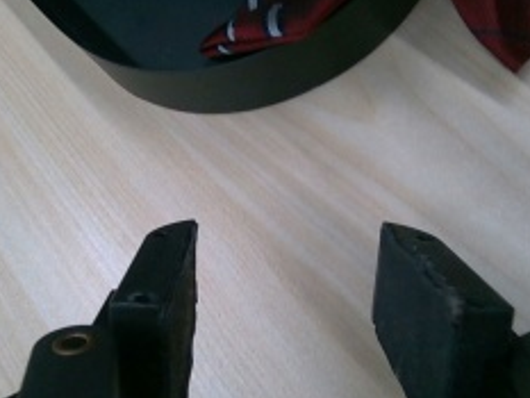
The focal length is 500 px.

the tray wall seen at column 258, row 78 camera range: 158 millimetres
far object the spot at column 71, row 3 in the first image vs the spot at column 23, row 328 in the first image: the spot at column 71, row 3 in the first image
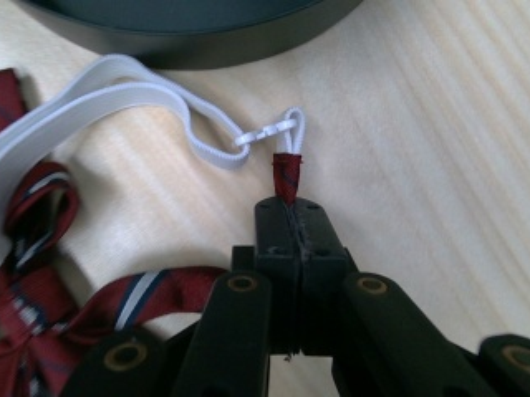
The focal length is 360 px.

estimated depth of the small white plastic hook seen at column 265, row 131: 108 millimetres
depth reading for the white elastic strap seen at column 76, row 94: 102 millimetres
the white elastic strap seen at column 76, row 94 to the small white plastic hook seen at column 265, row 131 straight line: 56 millimetres
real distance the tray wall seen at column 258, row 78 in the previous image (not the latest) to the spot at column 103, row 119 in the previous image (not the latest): 71 millimetres
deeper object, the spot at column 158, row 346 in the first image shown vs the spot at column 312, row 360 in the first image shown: the spot at column 312, row 360 in the first image shown
